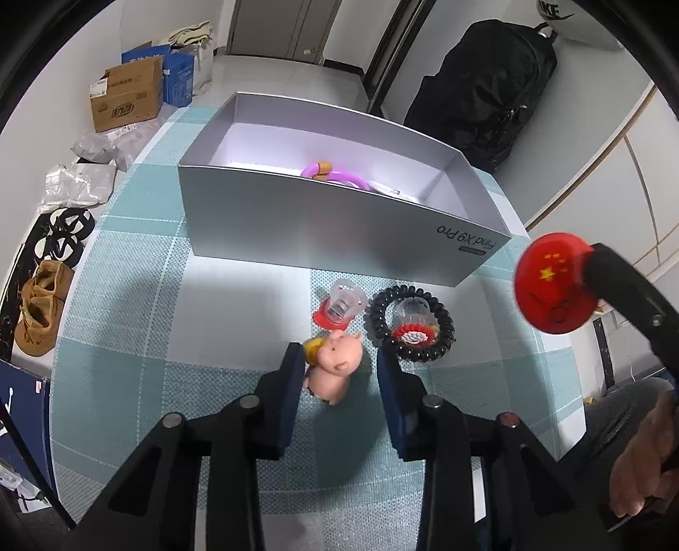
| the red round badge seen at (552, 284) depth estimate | 7.6 cm. |
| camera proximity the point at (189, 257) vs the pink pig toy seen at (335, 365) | The pink pig toy seen at (335, 365). |
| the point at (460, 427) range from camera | 6.4 cm. |
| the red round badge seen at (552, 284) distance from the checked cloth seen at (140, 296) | 19.2 cm. |
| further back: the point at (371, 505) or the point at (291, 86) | The point at (291, 86). |
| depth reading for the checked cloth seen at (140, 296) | 11.1 cm. |
